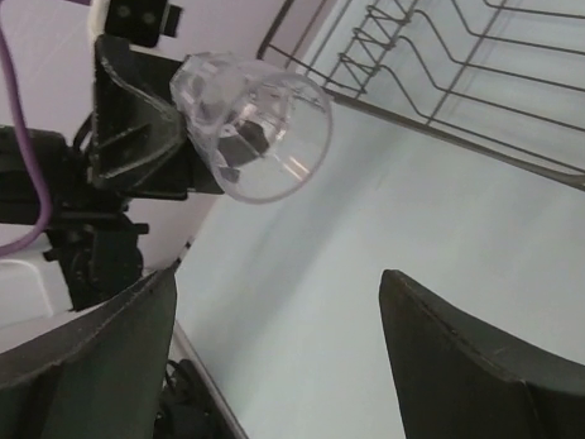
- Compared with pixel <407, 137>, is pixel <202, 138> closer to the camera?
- Yes.
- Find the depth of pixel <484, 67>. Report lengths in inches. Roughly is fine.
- Approximately 19 inches.
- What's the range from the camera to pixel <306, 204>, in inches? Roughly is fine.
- Approximately 23 inches.
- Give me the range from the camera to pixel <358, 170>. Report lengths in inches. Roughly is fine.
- Approximately 22 inches.
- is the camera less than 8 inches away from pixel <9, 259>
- No.
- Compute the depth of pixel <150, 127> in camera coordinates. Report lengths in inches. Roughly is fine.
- Approximately 11 inches.
